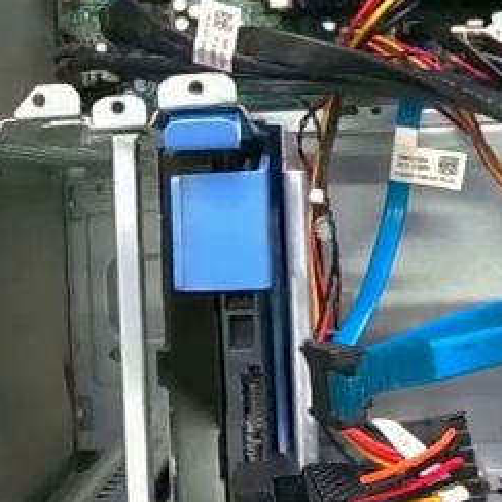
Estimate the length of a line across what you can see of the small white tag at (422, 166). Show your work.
Physical size: about 2.4 cm
Opposite edges: (391, 162), (464, 173)
Size in the image = sqrt((464 - 391)^2 + (173 - 162)^2) = 74 px
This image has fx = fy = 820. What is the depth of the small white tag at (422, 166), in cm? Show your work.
Depth = focal length * physical size / size in the image = 820 * 2.4 / 74 = 26.6 cm
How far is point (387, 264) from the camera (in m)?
0.27
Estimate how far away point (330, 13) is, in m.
0.31
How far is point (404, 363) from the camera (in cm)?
21.5
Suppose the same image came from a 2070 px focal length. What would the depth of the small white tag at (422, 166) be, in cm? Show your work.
Depth = focal length * physical size / size in the image = 2070 * 2.4 / 74 = 67.1 cm
